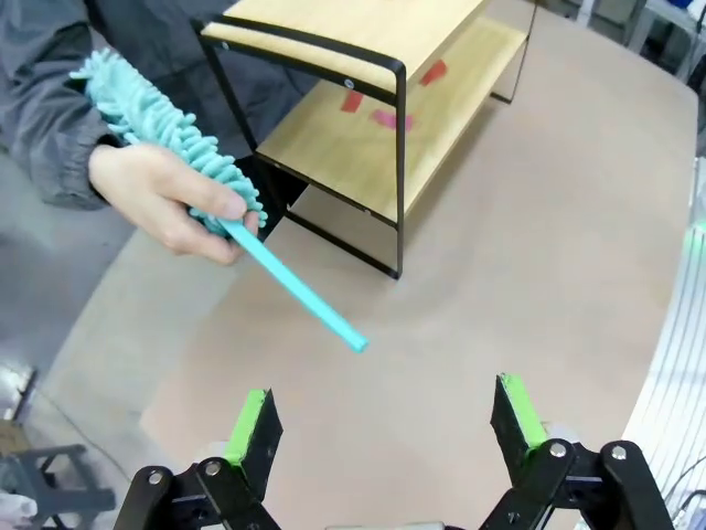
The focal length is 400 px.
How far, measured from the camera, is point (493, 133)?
0.630m

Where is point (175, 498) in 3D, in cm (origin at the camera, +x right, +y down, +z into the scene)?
(-4.6, 5.7, 8.2)

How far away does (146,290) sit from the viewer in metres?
1.585

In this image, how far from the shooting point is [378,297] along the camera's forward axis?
546mm

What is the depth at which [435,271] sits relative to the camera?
0.552m

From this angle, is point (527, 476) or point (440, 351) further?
point (440, 351)

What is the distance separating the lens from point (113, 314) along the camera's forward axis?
1.565 metres

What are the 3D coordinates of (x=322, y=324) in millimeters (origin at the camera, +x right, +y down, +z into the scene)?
(-49, 69, 540)

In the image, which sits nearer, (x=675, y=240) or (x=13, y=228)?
(x=675, y=240)

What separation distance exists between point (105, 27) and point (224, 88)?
11.19 inches

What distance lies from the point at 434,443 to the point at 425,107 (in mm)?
415

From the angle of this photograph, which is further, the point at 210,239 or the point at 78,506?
the point at 78,506

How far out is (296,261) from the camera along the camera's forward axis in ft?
1.892

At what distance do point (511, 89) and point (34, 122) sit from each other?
2.431ft

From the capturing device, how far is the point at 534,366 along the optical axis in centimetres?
49.0

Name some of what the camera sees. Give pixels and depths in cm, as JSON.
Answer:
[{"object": "teal duster", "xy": [167, 122], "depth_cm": 27.8}]

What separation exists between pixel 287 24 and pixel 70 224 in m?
2.124

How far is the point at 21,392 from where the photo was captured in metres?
1.454
